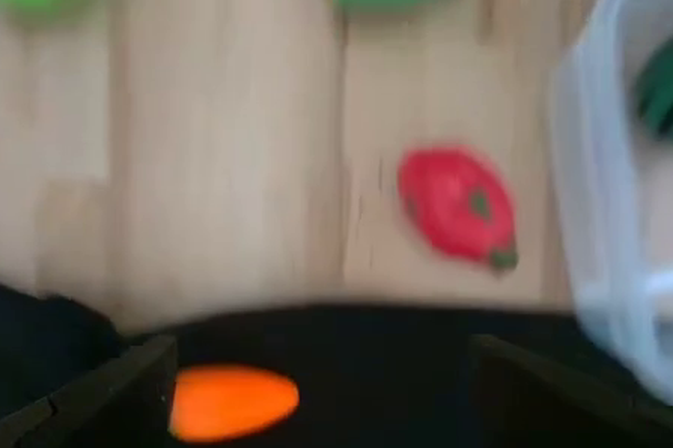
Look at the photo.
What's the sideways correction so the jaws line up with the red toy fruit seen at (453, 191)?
6.7 cm right

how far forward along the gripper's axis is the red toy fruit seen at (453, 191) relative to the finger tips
13.0 cm

